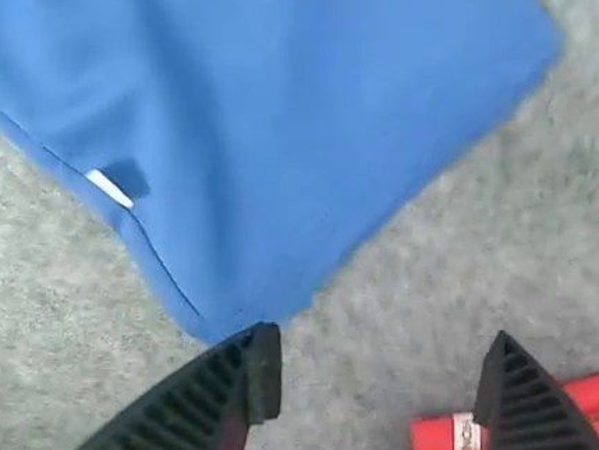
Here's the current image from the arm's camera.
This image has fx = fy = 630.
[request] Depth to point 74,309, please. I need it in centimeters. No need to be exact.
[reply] 24 centimeters
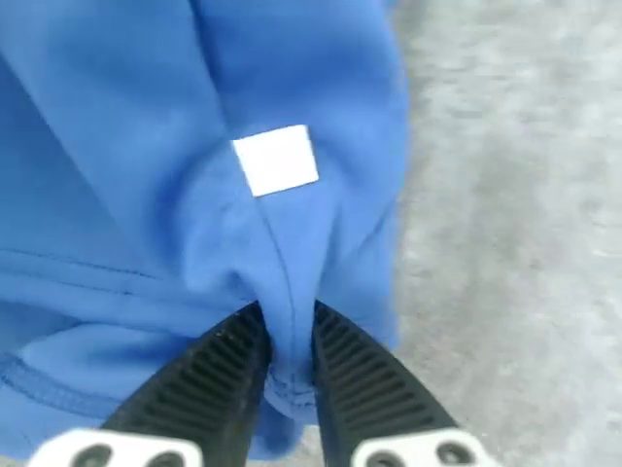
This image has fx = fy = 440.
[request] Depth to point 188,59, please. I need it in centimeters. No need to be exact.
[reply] 12 centimeters
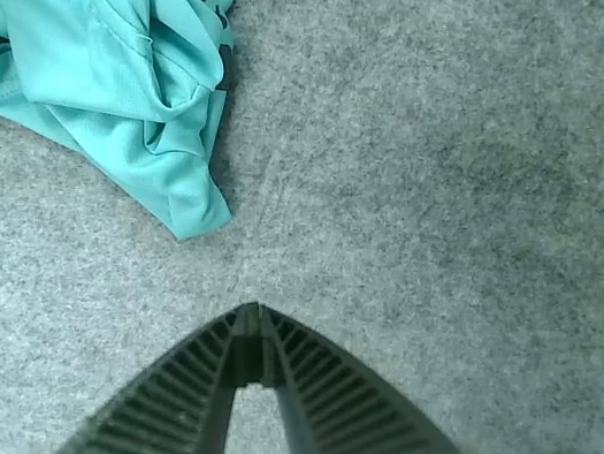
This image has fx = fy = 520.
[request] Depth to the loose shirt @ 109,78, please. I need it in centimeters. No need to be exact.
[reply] 22 centimeters
